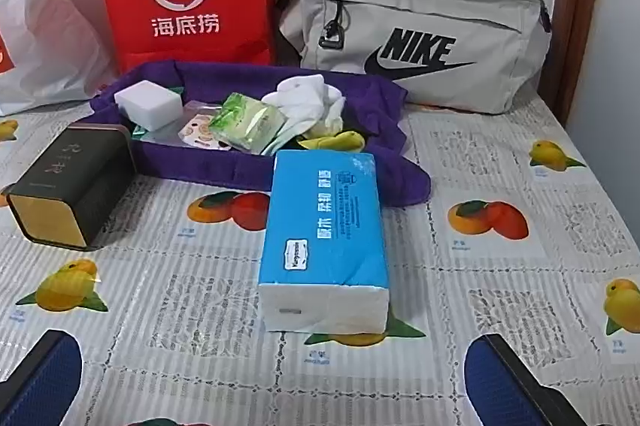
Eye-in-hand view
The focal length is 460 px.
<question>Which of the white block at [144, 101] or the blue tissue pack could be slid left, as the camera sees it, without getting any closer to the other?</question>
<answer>the white block</answer>
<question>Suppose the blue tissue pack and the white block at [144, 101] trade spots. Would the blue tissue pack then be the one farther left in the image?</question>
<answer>yes</answer>
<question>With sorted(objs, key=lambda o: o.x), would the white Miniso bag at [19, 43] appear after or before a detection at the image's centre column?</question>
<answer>before</answer>
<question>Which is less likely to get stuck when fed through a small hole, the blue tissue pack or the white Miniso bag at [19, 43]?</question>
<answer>the blue tissue pack</answer>
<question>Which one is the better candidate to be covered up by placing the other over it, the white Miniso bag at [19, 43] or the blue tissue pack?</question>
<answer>the blue tissue pack</answer>
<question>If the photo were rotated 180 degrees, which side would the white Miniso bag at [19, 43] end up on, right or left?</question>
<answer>right</answer>
